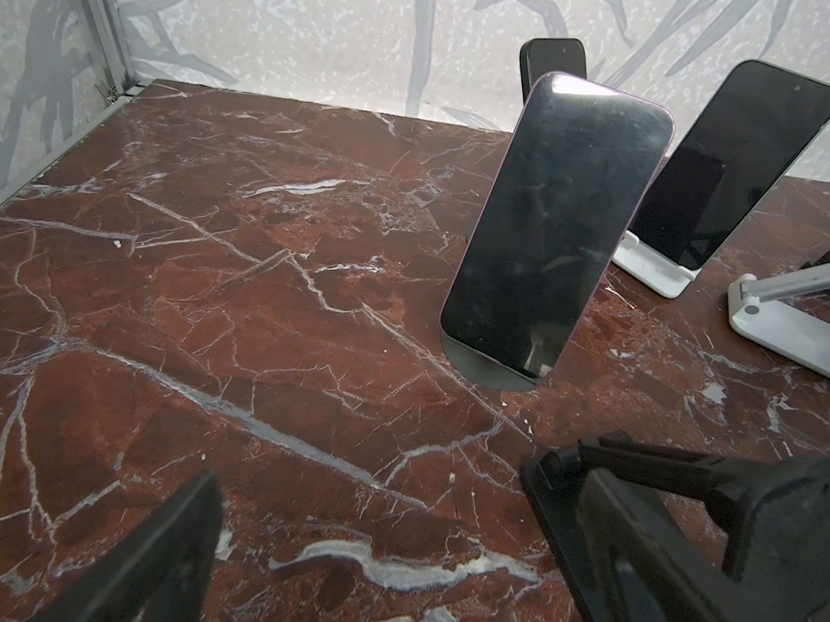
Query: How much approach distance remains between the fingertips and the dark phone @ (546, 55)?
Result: 0.251 m
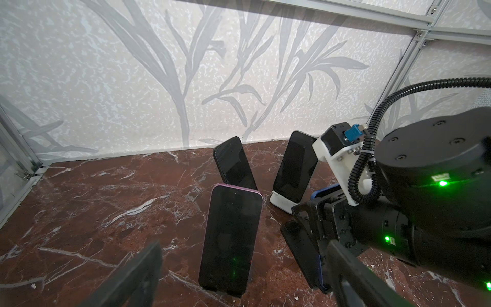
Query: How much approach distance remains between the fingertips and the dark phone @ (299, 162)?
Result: 0.263 m
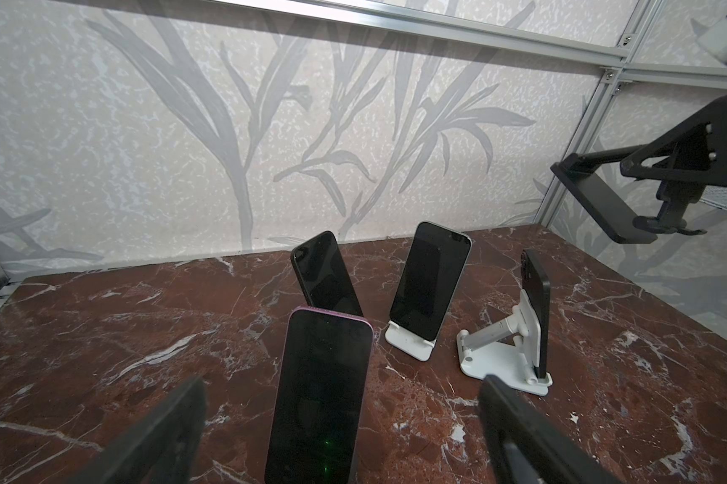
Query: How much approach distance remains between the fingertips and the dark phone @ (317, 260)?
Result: 0.216 m
